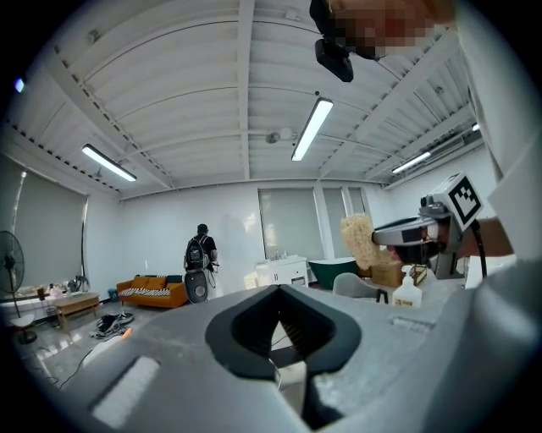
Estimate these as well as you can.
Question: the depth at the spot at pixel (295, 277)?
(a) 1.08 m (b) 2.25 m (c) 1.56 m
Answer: b

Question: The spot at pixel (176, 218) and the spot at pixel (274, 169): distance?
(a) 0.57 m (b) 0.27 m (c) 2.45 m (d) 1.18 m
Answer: c

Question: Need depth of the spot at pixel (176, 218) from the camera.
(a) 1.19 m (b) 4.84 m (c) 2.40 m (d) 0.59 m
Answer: c

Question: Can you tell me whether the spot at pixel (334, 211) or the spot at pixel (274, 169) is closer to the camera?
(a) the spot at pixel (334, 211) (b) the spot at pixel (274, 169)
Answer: b

